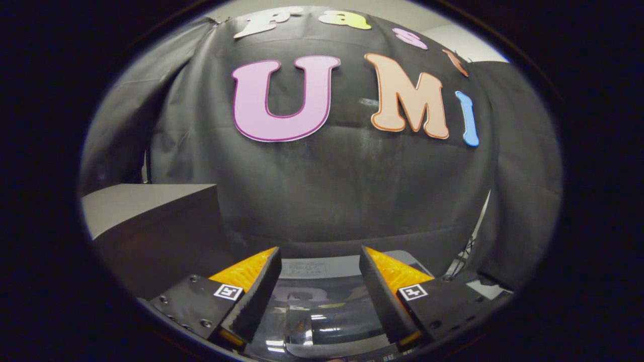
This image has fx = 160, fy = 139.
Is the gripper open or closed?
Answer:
The gripper is open.
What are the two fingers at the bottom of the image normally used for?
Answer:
Gripping and holding objects
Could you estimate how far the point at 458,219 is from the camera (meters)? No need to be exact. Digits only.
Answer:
0.54
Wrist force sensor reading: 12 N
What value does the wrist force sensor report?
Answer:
The wrist force sensor reports 12 N.
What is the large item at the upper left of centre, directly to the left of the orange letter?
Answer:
A purple letter U
